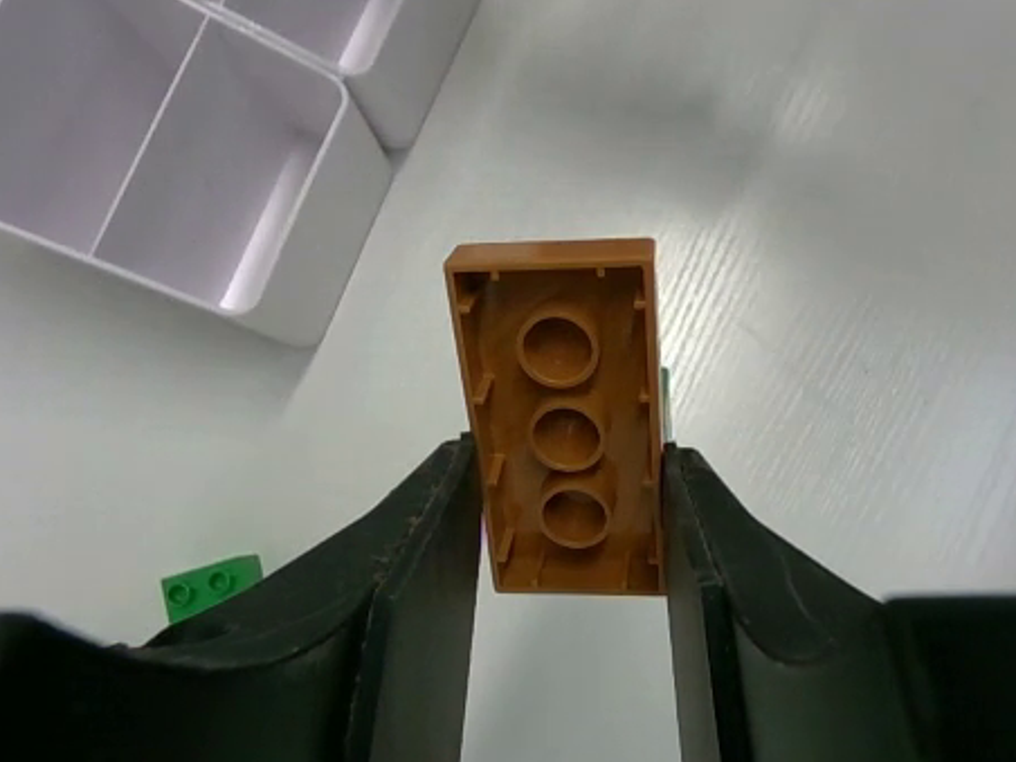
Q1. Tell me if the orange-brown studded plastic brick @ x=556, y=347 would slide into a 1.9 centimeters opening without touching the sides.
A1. no

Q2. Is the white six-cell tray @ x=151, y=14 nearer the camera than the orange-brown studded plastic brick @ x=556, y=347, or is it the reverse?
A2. the orange-brown studded plastic brick

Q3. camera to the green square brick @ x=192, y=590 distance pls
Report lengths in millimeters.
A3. about 334 millimeters

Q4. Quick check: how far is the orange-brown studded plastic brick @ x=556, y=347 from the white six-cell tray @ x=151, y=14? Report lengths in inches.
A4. about 10.4 inches

